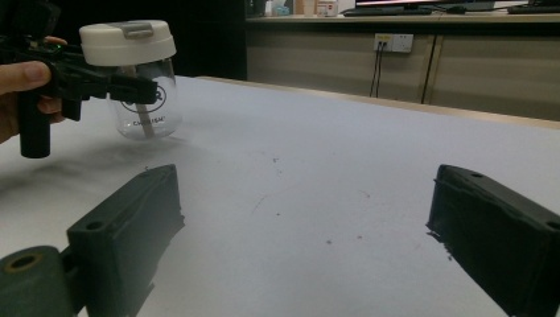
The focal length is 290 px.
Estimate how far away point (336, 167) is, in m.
0.284
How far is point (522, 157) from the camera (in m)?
0.289
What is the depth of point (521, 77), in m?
1.201
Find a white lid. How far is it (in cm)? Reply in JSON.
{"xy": [132, 42], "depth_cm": 25.5}
